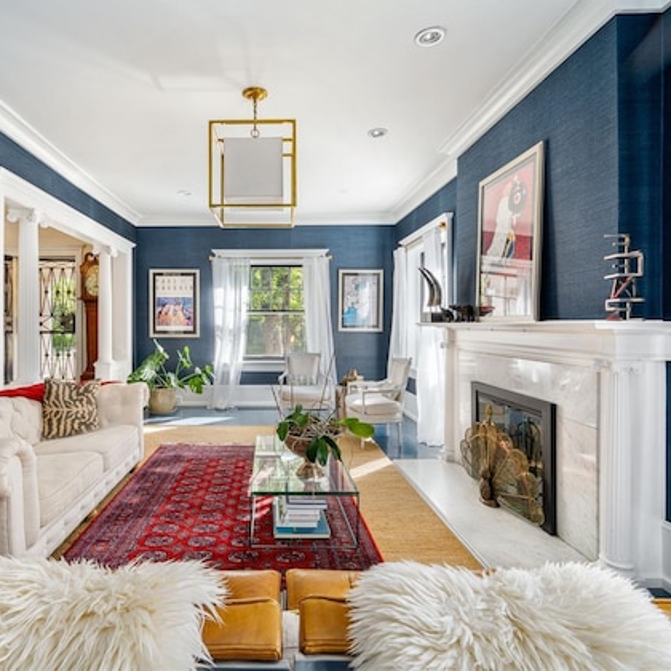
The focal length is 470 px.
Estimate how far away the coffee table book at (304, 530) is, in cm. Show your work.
Opposite edges: (274, 536), (329, 525)
Actual span ≈ 32.7 cm
Span in pixels = √((329 - 274)² + (536 - 525)²) = 56 px
Depth = focal length × actual span / span in pixels = 470 × 32.7 / 56 = 274.4 cm
